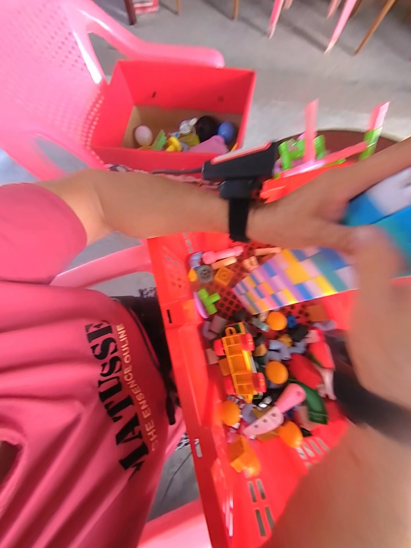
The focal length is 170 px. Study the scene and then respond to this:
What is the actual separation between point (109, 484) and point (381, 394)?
0.226m

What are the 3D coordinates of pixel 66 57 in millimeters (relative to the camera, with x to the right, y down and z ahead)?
(-332, -516, 416)

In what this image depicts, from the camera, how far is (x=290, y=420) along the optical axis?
32.6 centimetres

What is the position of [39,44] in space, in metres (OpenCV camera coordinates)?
(-0.355, -0.491, 0.372)

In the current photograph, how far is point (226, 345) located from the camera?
0.313 meters

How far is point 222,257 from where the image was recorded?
1.302 ft

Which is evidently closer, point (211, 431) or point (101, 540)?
point (101, 540)

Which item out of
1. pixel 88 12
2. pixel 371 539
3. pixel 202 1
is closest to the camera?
pixel 371 539

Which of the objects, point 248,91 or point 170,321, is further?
point 248,91

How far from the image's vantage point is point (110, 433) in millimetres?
181

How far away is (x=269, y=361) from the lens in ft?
1.128

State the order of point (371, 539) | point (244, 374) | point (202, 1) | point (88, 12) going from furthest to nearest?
1. point (202, 1)
2. point (88, 12)
3. point (244, 374)
4. point (371, 539)

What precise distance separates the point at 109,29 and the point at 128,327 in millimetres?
759

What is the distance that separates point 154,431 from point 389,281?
0.911 feet

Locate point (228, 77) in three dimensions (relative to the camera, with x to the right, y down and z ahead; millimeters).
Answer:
(62, -532, 470)

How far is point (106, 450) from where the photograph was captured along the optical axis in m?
0.169

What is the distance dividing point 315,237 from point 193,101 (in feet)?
2.127

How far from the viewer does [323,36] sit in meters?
1.218

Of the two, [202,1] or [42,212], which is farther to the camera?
[202,1]

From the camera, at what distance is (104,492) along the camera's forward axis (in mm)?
147

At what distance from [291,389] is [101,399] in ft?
1.008

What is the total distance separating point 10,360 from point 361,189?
1.008 ft

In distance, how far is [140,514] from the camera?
0.183 metres
